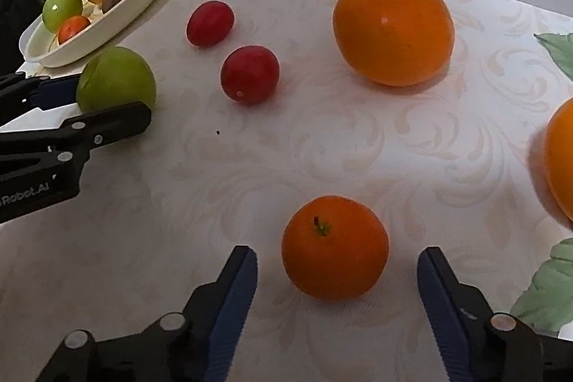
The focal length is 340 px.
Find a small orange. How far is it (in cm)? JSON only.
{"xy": [335, 247], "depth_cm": 10.2}
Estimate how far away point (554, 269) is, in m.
0.11
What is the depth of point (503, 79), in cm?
16.5
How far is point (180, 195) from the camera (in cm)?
15.6
